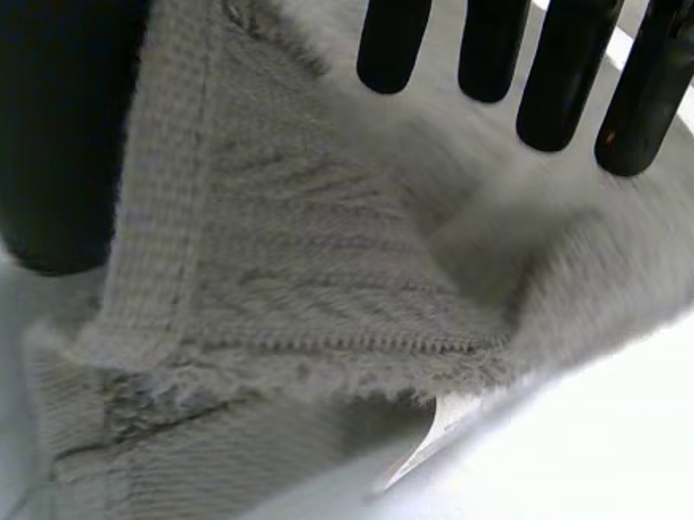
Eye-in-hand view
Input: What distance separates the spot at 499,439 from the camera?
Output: 14.4 centimetres.
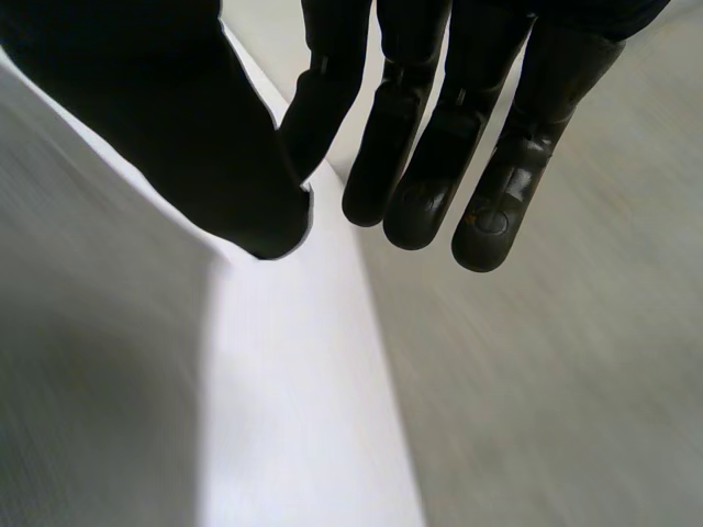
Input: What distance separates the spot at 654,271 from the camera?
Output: 57.2 centimetres.
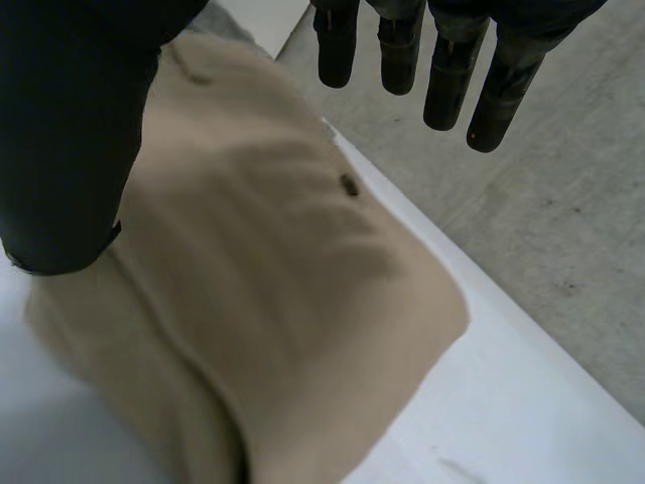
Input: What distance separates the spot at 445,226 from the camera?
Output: 72.2 centimetres.
